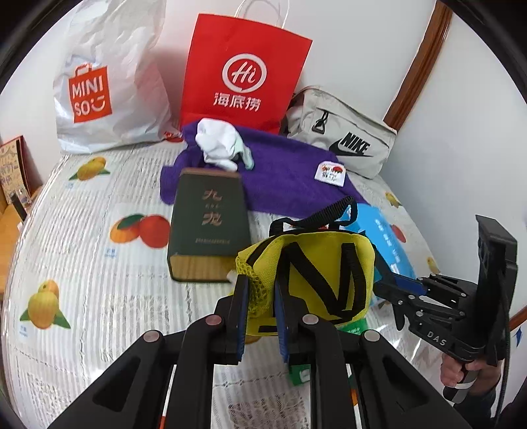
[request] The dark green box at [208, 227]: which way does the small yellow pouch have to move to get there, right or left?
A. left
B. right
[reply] A
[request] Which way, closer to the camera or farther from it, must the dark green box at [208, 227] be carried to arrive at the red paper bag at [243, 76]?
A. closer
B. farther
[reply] B
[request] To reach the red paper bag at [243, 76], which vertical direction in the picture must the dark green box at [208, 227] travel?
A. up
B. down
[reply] A
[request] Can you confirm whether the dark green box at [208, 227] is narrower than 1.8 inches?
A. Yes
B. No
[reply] B
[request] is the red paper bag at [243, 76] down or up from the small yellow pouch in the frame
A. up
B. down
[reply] A
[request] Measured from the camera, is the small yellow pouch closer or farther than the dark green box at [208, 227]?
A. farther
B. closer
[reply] B
